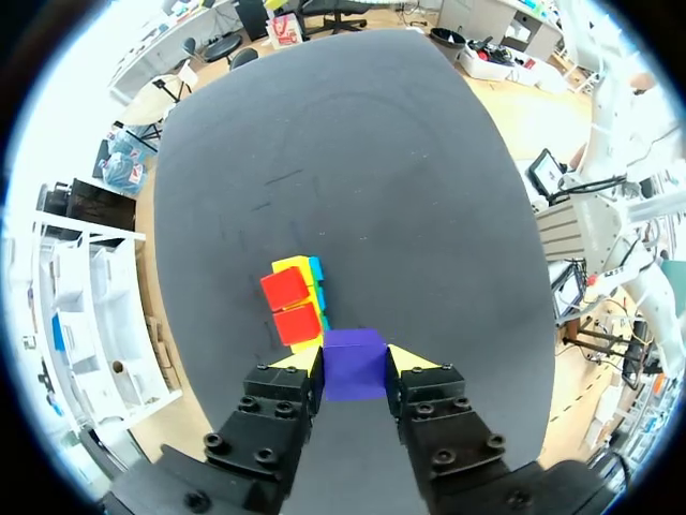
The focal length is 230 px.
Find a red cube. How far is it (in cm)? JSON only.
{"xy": [284, 287], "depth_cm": 17.9}
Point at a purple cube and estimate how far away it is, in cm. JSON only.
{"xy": [354, 351], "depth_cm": 10.1}
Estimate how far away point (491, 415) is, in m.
0.27
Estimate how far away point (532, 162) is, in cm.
73.3
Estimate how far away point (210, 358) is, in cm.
29.7
